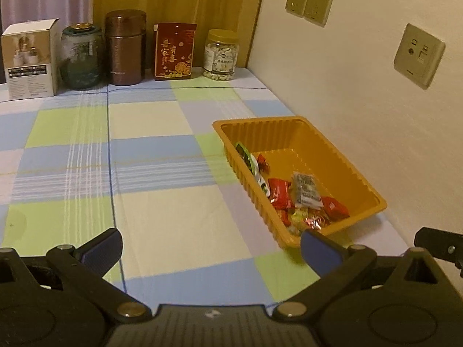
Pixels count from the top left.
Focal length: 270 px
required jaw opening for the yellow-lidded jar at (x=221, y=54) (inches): 3.8
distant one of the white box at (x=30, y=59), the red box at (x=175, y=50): red box
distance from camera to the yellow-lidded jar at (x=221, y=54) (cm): 72.9
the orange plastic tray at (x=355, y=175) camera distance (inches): 16.9
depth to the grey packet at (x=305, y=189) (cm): 43.0
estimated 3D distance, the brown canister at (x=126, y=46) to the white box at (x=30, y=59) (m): 0.248
